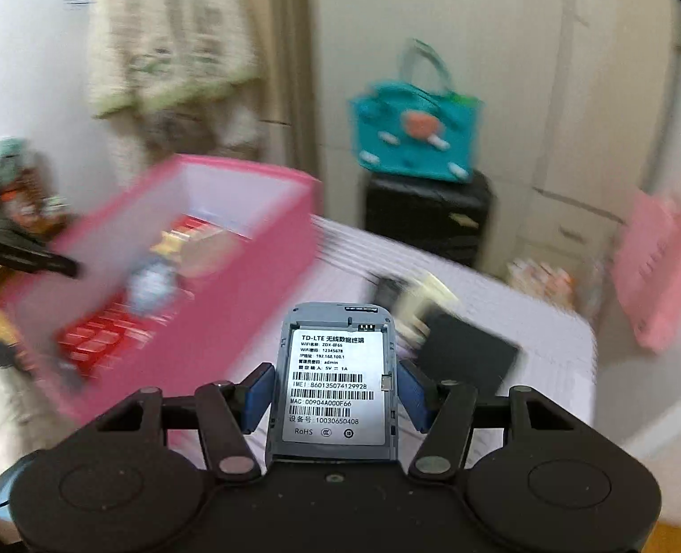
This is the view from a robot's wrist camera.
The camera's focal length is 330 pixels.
**Question:** Can you see a black block?
**Answer:** Yes

**Question:** I want to know how far pixel (368, 108) is from the pink box at (231, 298). Answer in centimetres. Number only.
**Answer:** 67.7

**Question:** Does this frame include the black case?
**Answer:** Yes

**Question:** I'd like to know the distance between pixel (264, 202) and pixel (130, 197). Answer in centimetres. Number only.
**Answer:** 16.8

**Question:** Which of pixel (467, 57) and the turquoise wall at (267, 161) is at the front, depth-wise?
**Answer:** Not visible

